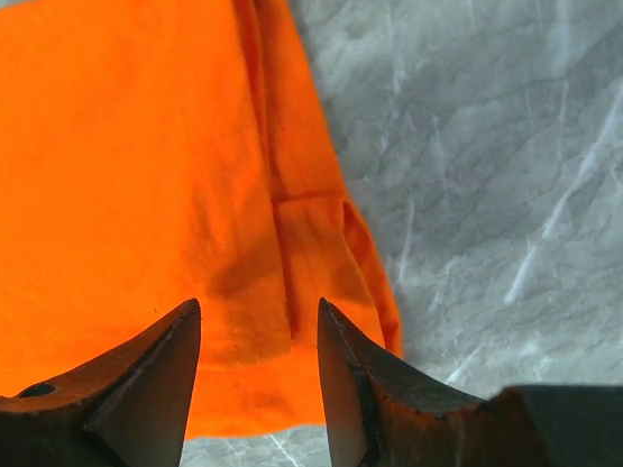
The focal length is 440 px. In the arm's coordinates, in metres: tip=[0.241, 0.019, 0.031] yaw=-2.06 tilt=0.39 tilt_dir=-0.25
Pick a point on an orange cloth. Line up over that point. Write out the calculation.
Orange cloth: at (120, 157)
Spot straight below the gripper: (264, 279)
Error right in the picture ≈ -0.049 m
Error up in the picture ≈ 0.046 m
Picture right, in the arm's axes = (cos(yaw), sin(yaw)) = (cos(-2.06), sin(-2.06)) = (-0.470, -0.883)
Picture up, in the arm's axes = (-sin(yaw), cos(yaw)) = (0.883, -0.470)
Move = error right × picture right + error up × picture up = -0.049 × (-0.470, -0.883) + 0.046 × (0.883, -0.470) = (0.064, 0.022) m
New position = tip + move = (0.241, 0.019) + (0.064, 0.022) = (0.305, 0.041) m
Distance to move = √(0.064² + 0.022²) = 0.068 m
Already lined up (within 0.02 m)? 0.068 ≥ 0.02, so no
